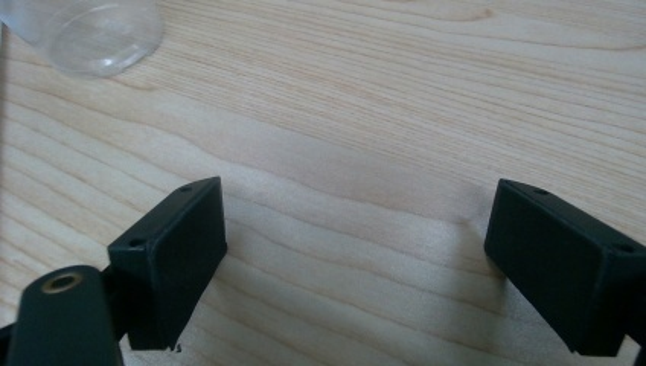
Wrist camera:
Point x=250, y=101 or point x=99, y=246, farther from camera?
Point x=250, y=101.
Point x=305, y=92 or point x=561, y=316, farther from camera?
Point x=305, y=92.
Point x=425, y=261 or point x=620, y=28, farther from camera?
Point x=620, y=28.
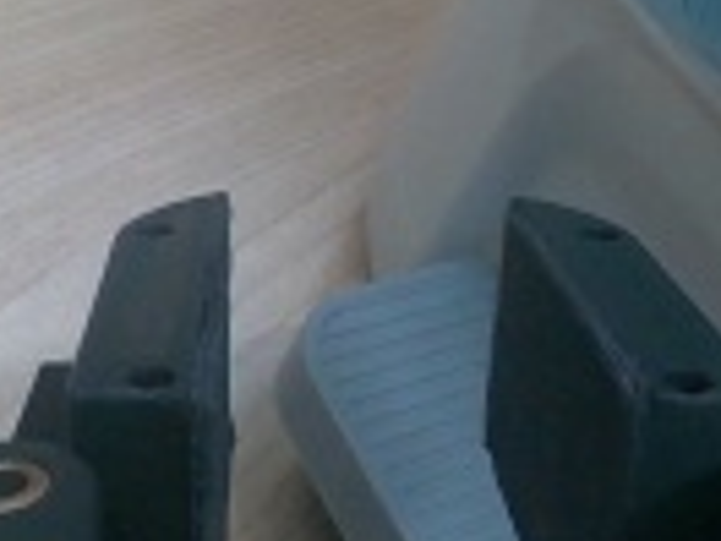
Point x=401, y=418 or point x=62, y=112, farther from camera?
Point x=62, y=112.
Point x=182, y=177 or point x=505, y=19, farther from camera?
Point x=182, y=177.
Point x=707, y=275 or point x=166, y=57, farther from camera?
Point x=166, y=57.
